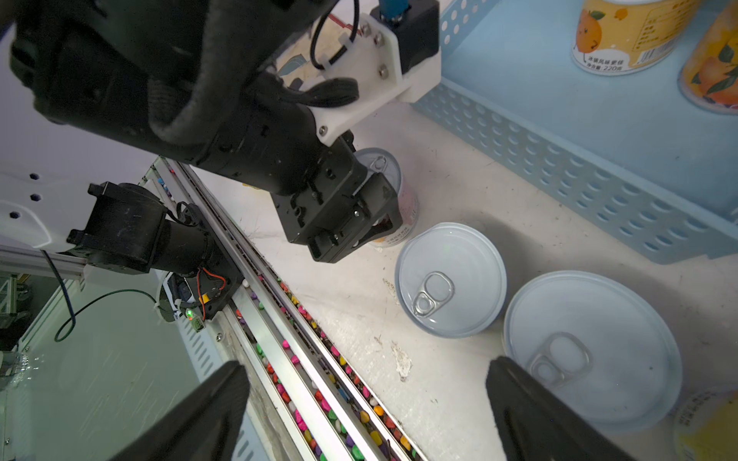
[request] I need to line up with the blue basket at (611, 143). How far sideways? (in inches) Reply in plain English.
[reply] For the blue basket at (611, 143): 8.1 inches right.
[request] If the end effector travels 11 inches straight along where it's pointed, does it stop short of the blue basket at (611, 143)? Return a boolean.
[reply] false
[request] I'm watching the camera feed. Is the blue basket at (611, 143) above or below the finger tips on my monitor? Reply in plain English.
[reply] In the photo, the blue basket at (611, 143) is above the finger tips.
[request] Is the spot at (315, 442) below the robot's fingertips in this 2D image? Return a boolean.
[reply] True.
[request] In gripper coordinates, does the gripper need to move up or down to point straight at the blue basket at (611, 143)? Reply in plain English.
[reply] Shift up.
